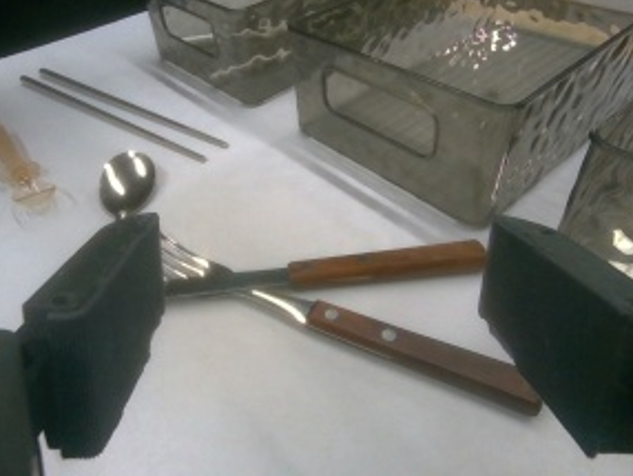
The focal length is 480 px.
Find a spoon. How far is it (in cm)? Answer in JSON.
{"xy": [127, 180], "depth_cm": 30.4}
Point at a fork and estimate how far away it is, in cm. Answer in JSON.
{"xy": [463, 368], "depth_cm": 19.0}
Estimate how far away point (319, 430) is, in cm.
18.8
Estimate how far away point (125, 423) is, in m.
0.20
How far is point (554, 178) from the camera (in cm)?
28.3
